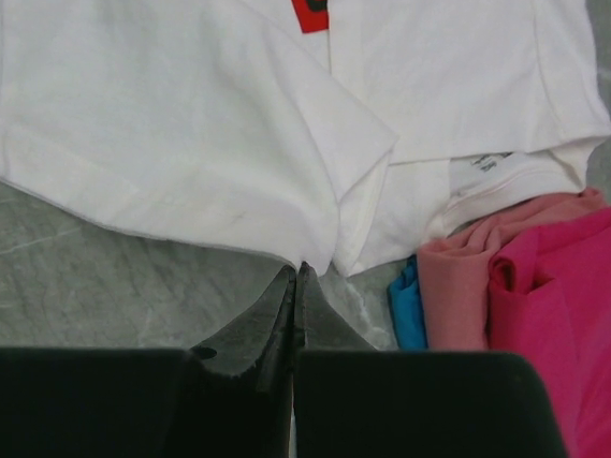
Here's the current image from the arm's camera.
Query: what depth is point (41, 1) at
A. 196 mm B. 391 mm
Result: A
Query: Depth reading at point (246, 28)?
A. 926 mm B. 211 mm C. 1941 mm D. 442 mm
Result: B
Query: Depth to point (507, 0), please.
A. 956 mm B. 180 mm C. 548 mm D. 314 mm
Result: D
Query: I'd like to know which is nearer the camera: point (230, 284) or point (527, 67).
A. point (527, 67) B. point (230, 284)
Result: B
